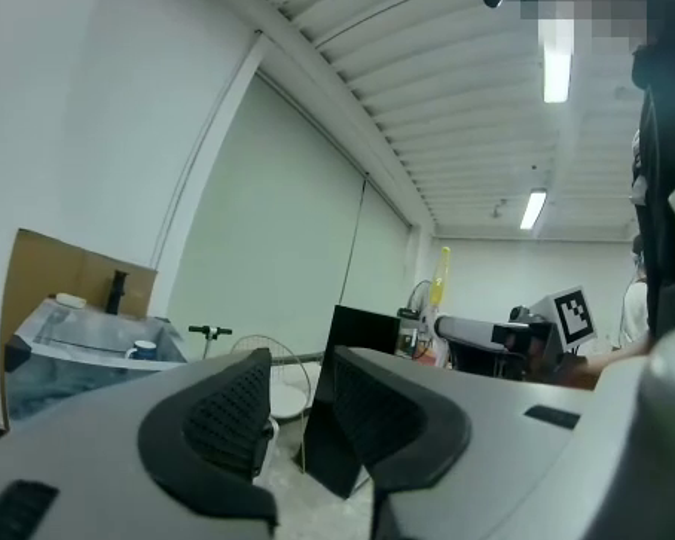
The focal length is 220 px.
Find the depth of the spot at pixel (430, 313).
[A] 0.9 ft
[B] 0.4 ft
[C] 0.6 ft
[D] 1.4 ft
A
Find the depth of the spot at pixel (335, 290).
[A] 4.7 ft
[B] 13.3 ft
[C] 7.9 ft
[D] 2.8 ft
C
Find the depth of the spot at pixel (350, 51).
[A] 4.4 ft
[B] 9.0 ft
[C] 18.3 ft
A
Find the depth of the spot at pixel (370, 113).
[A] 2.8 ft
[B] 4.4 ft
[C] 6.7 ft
C
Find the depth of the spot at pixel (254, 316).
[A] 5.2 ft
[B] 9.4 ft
A
